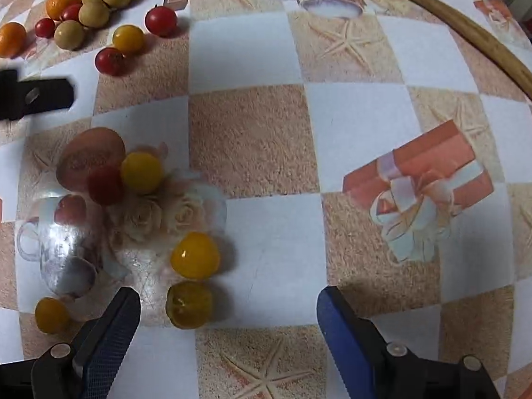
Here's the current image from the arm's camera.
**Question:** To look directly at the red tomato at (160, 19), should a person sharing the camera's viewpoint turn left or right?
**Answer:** left

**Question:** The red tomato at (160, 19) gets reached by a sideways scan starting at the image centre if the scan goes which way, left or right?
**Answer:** left

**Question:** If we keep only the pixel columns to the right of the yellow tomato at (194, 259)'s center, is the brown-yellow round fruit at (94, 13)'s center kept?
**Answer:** no

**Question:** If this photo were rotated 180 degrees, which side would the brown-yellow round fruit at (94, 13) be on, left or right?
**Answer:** right

